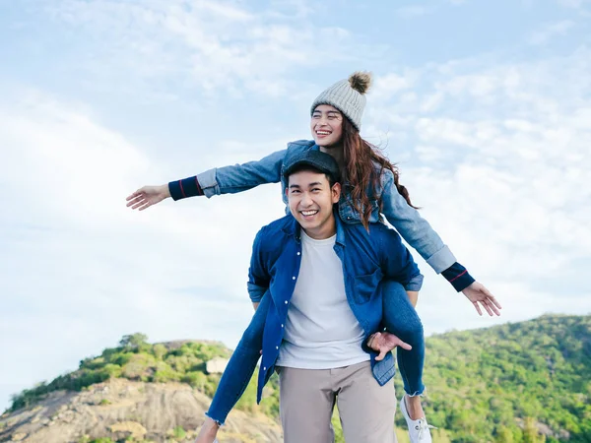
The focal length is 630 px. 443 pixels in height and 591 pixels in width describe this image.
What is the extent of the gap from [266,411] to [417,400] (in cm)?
571

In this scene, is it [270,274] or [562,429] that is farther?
[562,429]

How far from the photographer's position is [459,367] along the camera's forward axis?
1183 cm

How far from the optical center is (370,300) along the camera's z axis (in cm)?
321

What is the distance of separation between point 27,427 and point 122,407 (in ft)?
3.99

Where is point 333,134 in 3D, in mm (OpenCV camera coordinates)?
(211, -485, 3510)

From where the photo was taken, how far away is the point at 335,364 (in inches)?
125

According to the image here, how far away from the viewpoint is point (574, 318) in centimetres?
1313

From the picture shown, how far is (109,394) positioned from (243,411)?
6.06ft

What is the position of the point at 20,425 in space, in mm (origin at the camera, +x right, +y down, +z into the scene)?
(-3608, 2678, 8273)

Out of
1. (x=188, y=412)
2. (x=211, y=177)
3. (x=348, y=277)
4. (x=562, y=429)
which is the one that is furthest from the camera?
(x=562, y=429)

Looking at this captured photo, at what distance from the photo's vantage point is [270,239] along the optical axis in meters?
3.35

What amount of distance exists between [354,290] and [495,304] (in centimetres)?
89

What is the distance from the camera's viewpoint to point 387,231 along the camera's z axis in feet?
10.9

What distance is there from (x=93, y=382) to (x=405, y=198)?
672 centimetres

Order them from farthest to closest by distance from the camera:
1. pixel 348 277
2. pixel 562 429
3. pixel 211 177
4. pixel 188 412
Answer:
pixel 562 429, pixel 188 412, pixel 211 177, pixel 348 277

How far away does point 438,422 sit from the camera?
10.2 meters

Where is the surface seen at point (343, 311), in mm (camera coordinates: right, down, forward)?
(242, 457, 3203)

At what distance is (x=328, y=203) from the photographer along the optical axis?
319 cm

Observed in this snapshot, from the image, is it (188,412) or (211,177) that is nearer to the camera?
(211,177)

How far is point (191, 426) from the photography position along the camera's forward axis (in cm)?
820

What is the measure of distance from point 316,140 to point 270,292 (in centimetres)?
88

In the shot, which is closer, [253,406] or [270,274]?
[270,274]
